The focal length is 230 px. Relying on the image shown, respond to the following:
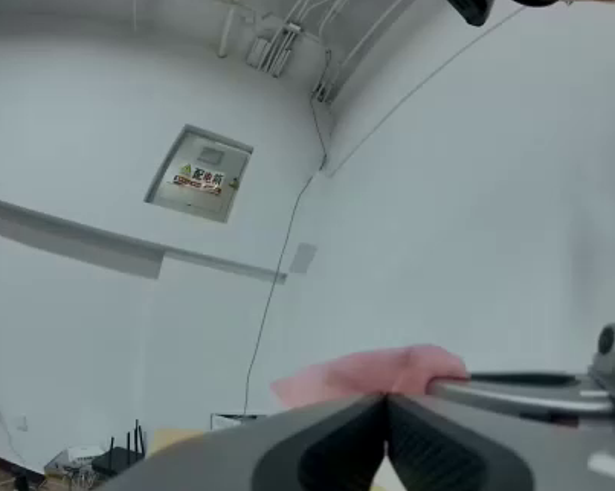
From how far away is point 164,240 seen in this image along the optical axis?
3.901 ft

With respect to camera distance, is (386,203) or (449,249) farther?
(386,203)

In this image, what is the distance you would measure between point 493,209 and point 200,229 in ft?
4.289

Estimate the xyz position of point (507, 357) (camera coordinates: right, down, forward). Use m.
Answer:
(0.335, 0.191, 0.266)

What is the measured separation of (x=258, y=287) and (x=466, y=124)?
1229 mm

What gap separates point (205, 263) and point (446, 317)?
1209 mm

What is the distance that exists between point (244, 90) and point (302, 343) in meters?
1.795

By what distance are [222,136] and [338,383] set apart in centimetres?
166.6

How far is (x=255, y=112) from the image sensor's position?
1.631 metres

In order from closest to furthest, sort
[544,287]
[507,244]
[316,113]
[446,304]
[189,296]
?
[544,287] < [507,244] < [446,304] < [189,296] < [316,113]

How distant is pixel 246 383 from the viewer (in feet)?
3.723

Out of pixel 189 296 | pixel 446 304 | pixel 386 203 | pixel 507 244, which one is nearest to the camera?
pixel 507 244

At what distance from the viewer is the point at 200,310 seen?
119.1cm

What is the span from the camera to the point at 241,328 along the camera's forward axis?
1.228 metres

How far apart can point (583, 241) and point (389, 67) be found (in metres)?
1.508

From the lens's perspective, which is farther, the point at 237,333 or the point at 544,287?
the point at 237,333

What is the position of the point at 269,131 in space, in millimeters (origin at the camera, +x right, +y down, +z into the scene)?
(-289, -790, 1614)

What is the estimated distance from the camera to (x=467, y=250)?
42.6 centimetres

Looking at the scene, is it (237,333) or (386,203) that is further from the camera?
(237,333)

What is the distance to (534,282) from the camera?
0.872 feet

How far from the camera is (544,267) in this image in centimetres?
25.8

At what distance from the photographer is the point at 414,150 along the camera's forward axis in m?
0.740

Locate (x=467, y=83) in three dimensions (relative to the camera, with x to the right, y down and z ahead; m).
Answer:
(0.482, -0.573, 0.576)
